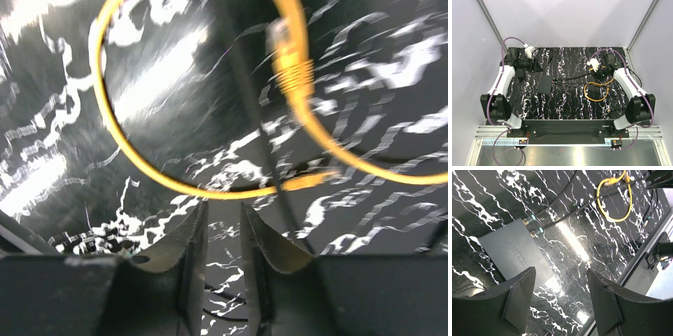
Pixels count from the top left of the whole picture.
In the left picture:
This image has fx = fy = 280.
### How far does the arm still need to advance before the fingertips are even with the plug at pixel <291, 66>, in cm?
Around 9.0 cm

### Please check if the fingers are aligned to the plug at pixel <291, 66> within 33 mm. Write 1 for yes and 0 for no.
0

